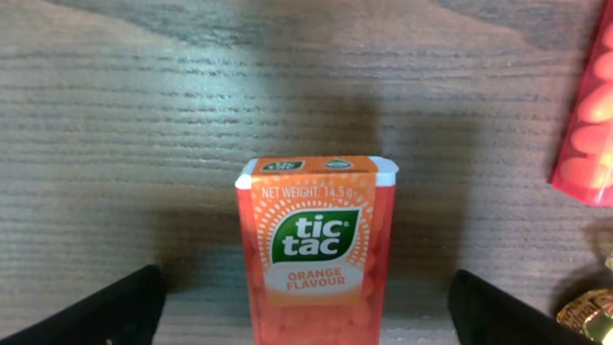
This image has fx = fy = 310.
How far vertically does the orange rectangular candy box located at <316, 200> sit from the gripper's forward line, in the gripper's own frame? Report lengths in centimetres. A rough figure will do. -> 4 centimeters up
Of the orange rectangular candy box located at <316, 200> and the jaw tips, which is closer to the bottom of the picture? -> the jaw tips
